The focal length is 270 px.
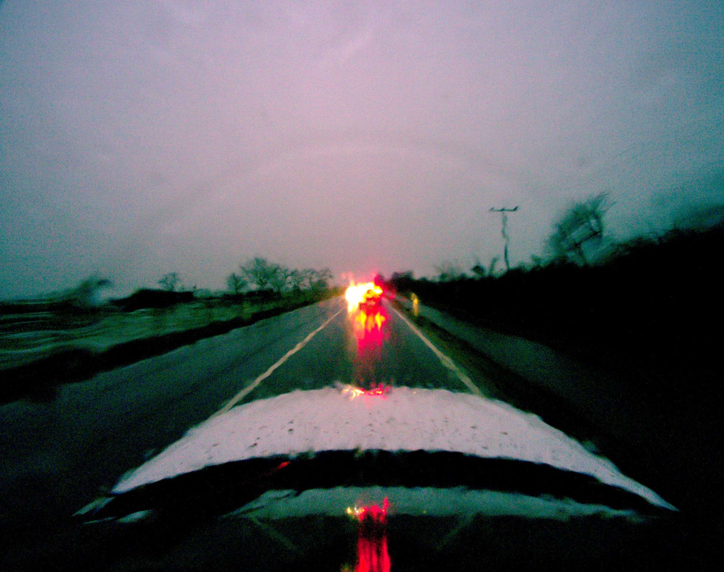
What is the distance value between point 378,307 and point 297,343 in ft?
45.9

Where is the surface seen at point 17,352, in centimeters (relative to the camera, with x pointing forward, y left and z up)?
(1199, 1547, -298)

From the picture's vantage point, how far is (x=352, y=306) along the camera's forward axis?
66.9 feet

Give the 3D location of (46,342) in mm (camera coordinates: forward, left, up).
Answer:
(14298, 16913, -3042)

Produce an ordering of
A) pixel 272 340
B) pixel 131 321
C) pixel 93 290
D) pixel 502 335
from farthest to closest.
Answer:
1. pixel 93 290
2. pixel 131 321
3. pixel 502 335
4. pixel 272 340

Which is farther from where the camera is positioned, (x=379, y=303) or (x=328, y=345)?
(x=379, y=303)

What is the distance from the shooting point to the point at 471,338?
27.0ft

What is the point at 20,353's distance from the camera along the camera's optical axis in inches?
461

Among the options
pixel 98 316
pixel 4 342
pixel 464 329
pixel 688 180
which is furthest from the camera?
pixel 98 316

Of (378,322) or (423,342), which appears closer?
(423,342)

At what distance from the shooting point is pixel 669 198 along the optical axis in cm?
555

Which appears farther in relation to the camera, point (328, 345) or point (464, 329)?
point (464, 329)

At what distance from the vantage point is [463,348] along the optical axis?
6.77 meters

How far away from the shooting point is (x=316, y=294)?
153 feet

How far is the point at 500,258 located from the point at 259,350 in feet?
48.9

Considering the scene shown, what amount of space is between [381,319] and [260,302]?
11182 millimetres

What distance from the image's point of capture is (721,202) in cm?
493

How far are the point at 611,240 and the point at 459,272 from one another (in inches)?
601

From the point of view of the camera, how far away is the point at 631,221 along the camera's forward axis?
6.52m

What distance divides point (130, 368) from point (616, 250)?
12.7m

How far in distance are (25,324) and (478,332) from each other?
120 ft

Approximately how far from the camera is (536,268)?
47.6 m

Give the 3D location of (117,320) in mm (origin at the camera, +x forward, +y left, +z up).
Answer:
(25245, 23285, -3281)
